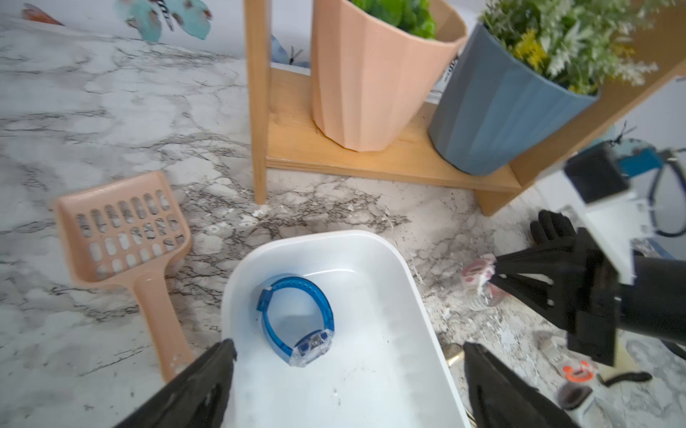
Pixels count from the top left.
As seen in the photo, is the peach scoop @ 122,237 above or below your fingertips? In the photo, the peach scoop @ 122,237 is above the fingertips.
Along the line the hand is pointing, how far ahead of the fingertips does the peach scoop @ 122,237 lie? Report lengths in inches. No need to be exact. It's 6 inches.
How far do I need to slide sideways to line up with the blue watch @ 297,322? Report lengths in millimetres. For the blue watch @ 297,322: 49 millimetres to the left.
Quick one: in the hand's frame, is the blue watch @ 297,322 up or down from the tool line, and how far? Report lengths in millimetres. The up/down move of the end effector in its own frame that lines it up with the blue watch @ 297,322 is 106 millimetres down.
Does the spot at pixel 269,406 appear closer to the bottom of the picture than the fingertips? Yes.
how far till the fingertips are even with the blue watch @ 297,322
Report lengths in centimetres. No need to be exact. Around 11 centimetres to go.
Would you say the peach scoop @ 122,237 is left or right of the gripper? I'd say left.
